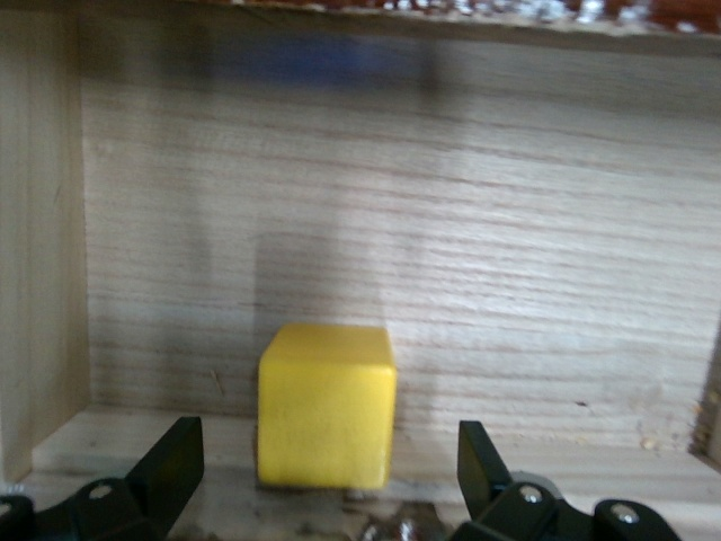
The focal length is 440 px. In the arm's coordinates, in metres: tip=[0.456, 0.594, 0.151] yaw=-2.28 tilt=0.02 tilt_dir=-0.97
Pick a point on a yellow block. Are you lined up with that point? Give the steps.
Yellow block: pixel (326, 404)
Where the gripper would land: (334, 431)
Gap right in the image ≈ -0.003 m
Gap up in the image ≈ 0.014 m
Image right, in the arm's axes = (cos(yaw), sin(yaw)) = (cos(-2.28), sin(-2.28)) = (-0.651, -0.759)
Image up, in the arm's axes = (-sin(yaw), cos(yaw)) = (0.759, -0.651)
Move = gap right · image right + gap up · image up = -0.003 · (-0.651, -0.759) + 0.014 · (0.759, -0.651) = (0.013, -0.007) m
Goal = tip + move = (0.456, 0.594) + (0.013, -0.007) = (0.469, 0.587) m
Length of the move = √(0.013² + (-0.007)²) = 0.015 m
Lined up (within 0.02 m)? 0.015 < 0.02, so yes
